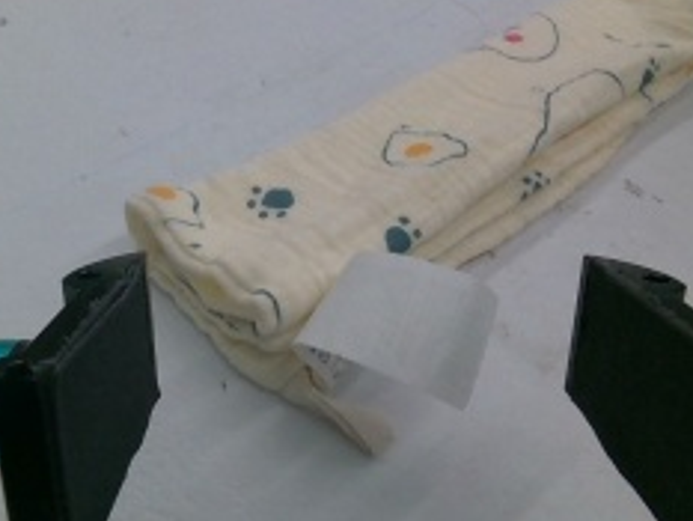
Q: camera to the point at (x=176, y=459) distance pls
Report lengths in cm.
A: 16.8cm.
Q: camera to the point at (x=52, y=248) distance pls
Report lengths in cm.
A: 20.8cm.
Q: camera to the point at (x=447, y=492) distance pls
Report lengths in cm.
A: 17.3cm.
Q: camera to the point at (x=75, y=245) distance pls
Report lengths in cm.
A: 20.9cm.
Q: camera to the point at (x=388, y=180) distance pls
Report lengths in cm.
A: 21.2cm.
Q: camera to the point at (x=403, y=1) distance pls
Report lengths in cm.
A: 34.0cm.
